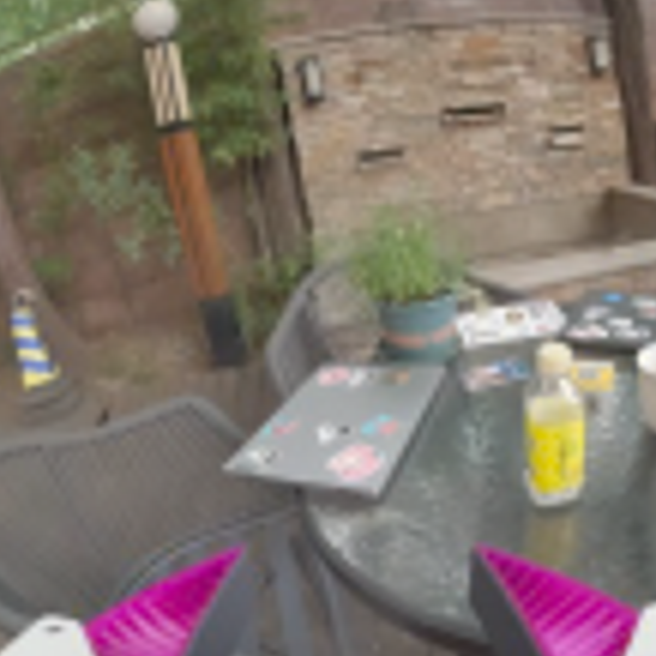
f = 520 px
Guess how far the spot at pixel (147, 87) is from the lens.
263.9 cm

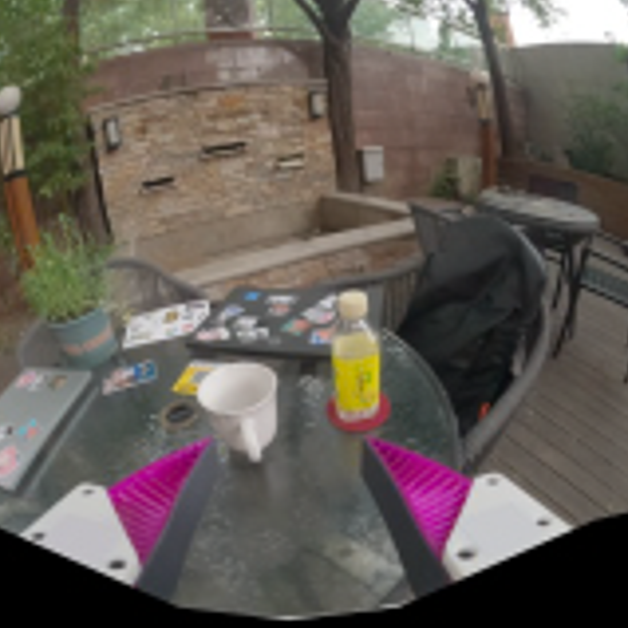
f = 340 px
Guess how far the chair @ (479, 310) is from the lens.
66.8 cm

